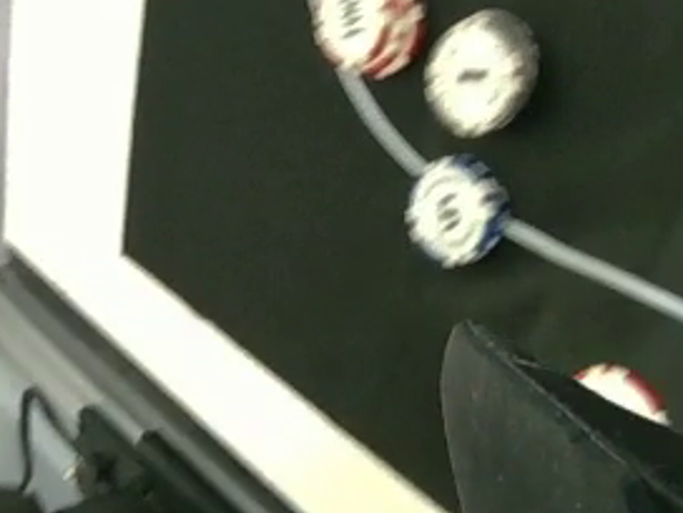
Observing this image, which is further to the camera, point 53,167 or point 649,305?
point 53,167

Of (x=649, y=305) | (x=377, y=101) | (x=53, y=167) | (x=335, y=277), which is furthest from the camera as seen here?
(x=53, y=167)

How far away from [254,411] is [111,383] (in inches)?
6.07

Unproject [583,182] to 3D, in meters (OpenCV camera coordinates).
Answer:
(0.082, -0.026, 0.349)

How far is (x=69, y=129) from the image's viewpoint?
2.037 feet

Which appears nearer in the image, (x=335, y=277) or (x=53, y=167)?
(x=335, y=277)

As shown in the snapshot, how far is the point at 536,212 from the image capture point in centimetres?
36.6

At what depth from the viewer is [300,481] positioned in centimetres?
49.7

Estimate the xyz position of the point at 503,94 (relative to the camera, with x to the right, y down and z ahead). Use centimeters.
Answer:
(5.5, -5.6, 34.8)

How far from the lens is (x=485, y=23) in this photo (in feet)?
1.15

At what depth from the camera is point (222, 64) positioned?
49.0 cm

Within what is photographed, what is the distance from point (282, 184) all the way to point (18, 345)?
1.167 ft

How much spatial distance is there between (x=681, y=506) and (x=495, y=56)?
0.28 metres

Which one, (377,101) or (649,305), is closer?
(649,305)

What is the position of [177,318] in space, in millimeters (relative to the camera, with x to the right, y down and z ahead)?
(-95, 35, 562)

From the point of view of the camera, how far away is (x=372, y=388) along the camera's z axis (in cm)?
44.7

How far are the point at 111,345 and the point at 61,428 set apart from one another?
108 mm

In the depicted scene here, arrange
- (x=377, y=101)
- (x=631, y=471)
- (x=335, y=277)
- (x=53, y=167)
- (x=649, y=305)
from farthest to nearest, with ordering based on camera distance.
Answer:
1. (x=53, y=167)
2. (x=335, y=277)
3. (x=377, y=101)
4. (x=649, y=305)
5. (x=631, y=471)

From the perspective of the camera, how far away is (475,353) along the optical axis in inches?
5.35

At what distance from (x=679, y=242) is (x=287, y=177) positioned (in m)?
0.20

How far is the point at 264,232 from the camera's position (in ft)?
1.60

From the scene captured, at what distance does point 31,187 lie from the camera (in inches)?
26.64

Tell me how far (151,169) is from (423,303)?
210mm
